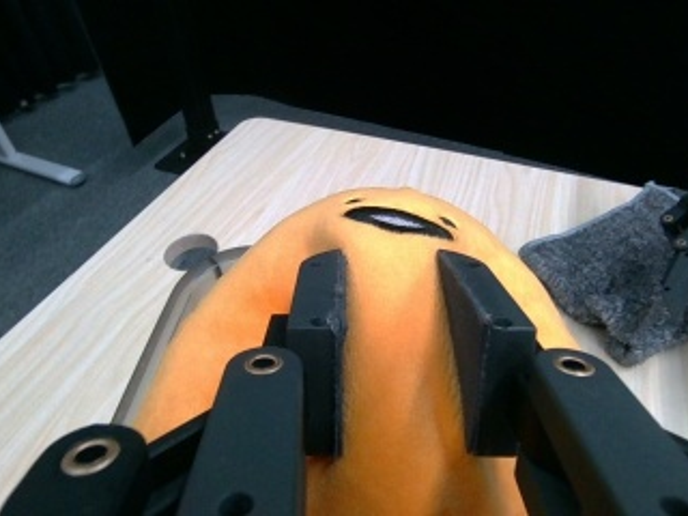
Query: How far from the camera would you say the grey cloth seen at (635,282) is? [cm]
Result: 35.2 centimetres
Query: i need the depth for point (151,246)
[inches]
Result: 17.5 inches
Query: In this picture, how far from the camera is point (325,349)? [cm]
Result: 7.7 centimetres
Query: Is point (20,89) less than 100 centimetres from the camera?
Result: no
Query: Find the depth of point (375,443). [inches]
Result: 3.3 inches
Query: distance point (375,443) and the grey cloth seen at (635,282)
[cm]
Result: 34.6 centimetres
